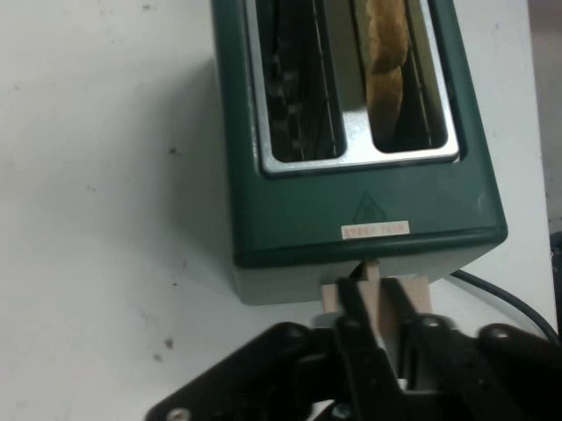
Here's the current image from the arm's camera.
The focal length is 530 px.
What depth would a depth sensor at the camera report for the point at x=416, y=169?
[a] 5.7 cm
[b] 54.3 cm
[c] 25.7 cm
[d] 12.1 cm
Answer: [c]
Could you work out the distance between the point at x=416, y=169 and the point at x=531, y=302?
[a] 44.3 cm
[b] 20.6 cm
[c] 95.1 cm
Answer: [b]
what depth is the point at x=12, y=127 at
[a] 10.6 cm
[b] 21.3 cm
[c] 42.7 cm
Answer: [c]
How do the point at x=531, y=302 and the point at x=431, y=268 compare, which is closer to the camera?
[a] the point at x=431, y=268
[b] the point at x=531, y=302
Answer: [a]
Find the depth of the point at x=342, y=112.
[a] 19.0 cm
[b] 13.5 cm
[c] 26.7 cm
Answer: [c]
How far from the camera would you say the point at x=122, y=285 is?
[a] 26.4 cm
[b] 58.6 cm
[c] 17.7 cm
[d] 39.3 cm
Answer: [d]
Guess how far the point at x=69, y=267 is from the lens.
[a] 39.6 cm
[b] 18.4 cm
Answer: [a]
